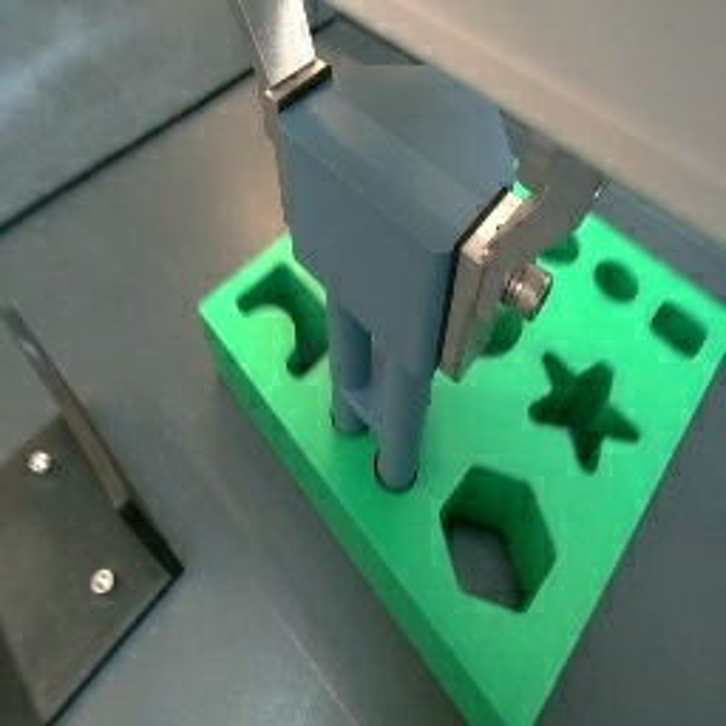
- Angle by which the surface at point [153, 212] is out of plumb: 90 deg
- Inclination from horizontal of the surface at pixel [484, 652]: 2 deg
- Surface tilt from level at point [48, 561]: 2 deg
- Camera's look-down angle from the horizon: 54 deg
